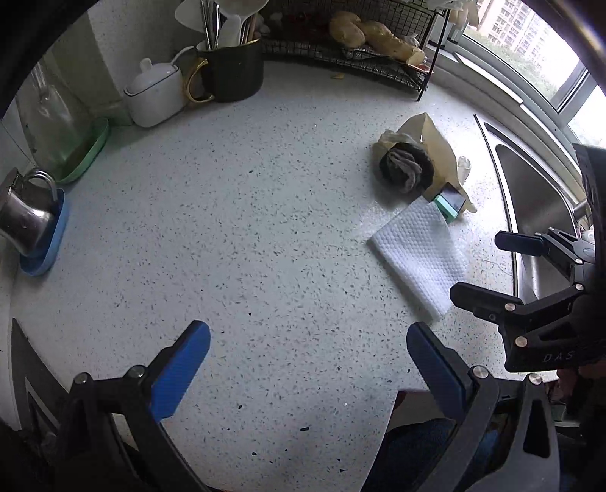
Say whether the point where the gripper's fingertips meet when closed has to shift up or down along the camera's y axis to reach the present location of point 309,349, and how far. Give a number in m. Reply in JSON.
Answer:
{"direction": "down", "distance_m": 0.037}

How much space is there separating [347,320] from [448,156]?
185 millimetres

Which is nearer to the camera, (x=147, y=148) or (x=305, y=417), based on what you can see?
(x=305, y=417)

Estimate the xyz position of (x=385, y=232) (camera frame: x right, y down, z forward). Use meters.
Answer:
(0.071, -0.018, 0.197)

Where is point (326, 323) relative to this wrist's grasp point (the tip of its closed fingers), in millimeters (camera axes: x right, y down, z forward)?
(16, 19, 39)

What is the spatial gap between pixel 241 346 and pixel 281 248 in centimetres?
8.5

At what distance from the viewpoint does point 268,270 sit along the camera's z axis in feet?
0.59

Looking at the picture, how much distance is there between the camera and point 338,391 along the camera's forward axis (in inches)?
5.96

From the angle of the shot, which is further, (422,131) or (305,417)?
(422,131)

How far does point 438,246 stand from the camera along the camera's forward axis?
194 millimetres

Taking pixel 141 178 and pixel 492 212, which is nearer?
pixel 141 178

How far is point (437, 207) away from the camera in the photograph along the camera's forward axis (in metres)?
0.19

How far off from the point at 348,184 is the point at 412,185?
0.210ft

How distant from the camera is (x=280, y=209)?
20.3cm

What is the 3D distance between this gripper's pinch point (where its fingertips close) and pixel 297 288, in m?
0.05

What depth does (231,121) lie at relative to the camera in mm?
240

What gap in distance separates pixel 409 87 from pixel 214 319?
18.62 inches

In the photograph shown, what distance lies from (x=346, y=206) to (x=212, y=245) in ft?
0.41

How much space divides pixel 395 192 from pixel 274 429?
0.24m

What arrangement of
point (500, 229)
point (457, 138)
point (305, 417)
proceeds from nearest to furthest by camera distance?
point (305, 417), point (500, 229), point (457, 138)

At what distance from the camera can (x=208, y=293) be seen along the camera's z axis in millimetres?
169

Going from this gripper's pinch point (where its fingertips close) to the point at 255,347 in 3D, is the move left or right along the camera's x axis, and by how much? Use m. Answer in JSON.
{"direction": "left", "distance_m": 0.037}

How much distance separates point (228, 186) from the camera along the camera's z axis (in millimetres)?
206

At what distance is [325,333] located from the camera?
0.17m

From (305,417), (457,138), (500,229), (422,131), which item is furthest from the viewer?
(457,138)

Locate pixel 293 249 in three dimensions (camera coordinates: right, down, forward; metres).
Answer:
(-0.010, -0.003, 0.190)

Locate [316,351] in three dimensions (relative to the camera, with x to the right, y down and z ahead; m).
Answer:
(0.008, 0.073, 0.161)
